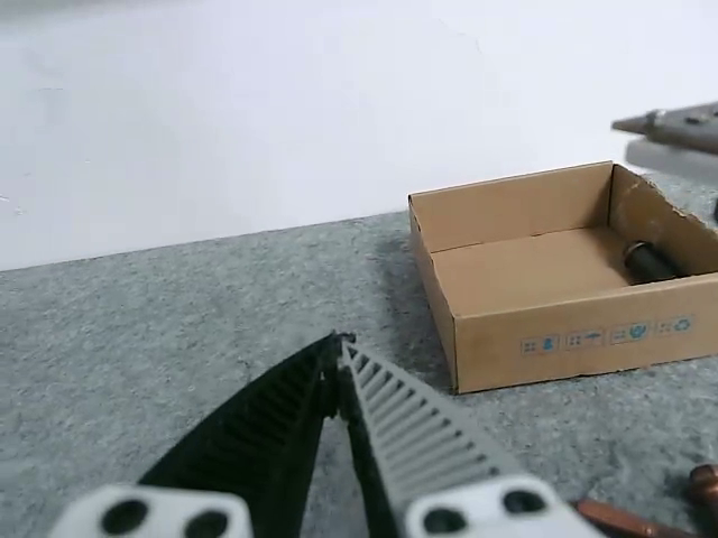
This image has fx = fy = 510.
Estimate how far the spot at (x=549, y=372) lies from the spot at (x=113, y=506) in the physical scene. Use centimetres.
About 22.8 centimeters
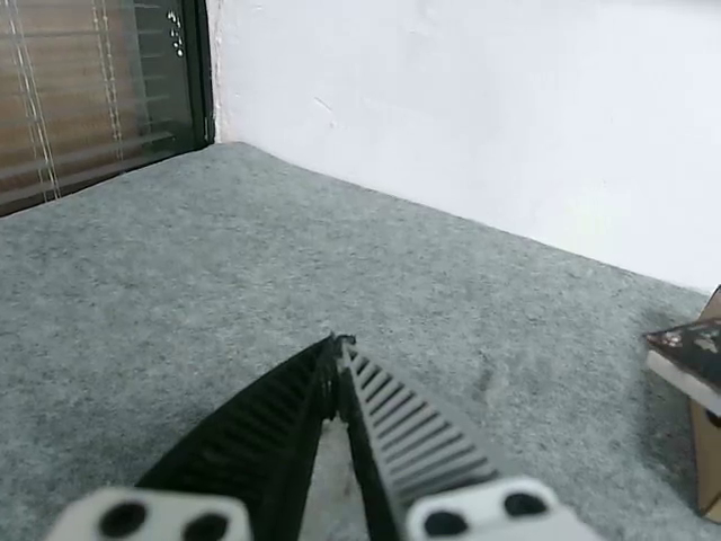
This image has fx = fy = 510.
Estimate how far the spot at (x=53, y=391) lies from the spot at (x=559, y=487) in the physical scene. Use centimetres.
About 26.7 centimeters
